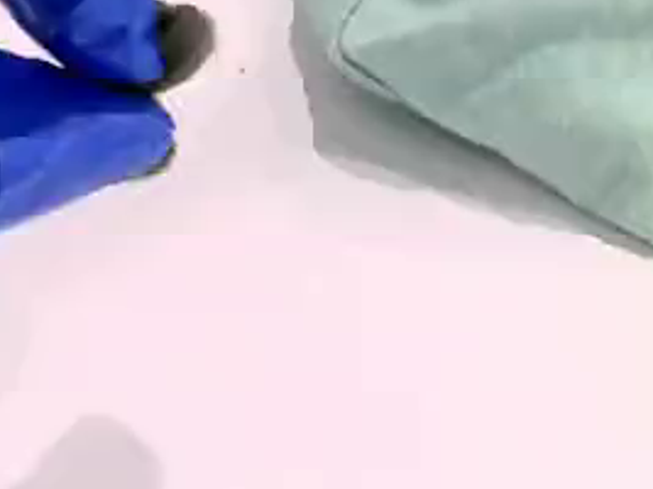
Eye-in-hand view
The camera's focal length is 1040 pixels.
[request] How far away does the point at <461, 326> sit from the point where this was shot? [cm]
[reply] 16.1 cm or so.
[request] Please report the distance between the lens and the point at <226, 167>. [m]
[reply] 0.200 m.
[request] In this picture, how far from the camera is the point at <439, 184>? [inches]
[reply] Looks like 7.5 in.
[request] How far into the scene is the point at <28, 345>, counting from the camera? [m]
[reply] Maybe 0.166 m.
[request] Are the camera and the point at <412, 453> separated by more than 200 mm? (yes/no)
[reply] no
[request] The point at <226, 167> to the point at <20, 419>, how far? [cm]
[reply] Just about 6.8 cm.
